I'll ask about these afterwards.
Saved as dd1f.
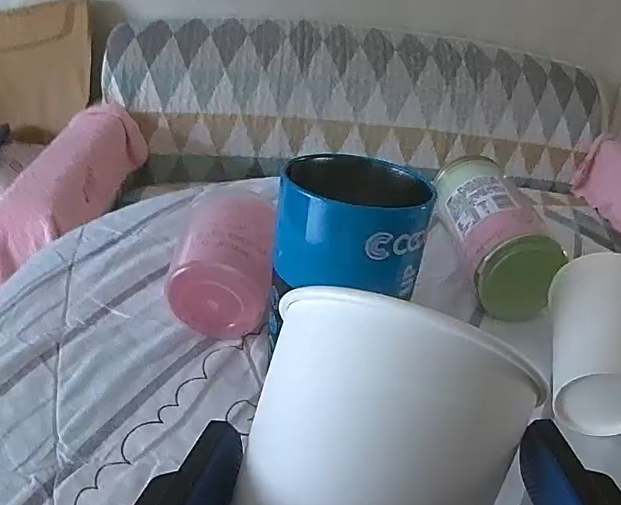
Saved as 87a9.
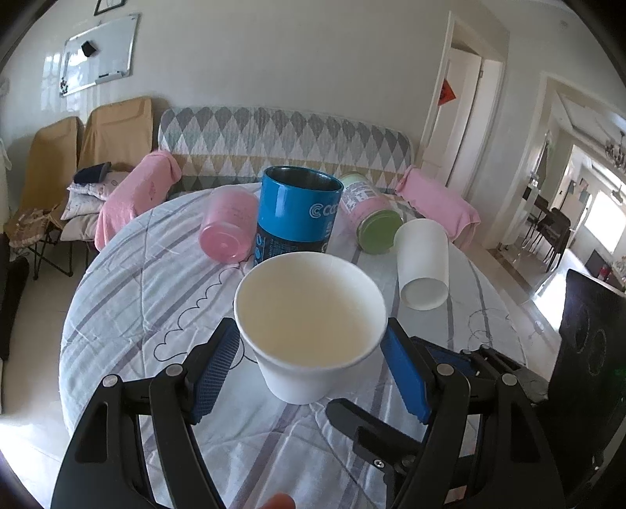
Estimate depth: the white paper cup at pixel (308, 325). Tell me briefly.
0.116 m, roughly.
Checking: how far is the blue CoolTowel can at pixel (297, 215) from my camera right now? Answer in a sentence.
That's 0.168 m.
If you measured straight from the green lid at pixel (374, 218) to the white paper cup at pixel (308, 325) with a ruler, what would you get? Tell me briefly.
Roughly 0.189 m.
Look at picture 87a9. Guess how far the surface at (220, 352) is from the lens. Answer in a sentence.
The surface at (220, 352) sits about 0.088 m away.
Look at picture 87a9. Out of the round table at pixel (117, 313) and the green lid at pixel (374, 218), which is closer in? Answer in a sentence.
The closer one is the round table.
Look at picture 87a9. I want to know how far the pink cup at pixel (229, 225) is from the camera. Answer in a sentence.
The camera is 0.215 m from the pink cup at pixel (229, 225).
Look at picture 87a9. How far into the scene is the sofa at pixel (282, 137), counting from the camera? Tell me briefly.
About 1.147 m.
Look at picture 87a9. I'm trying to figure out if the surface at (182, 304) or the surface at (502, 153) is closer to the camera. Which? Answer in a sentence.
That's the surface at (182, 304).
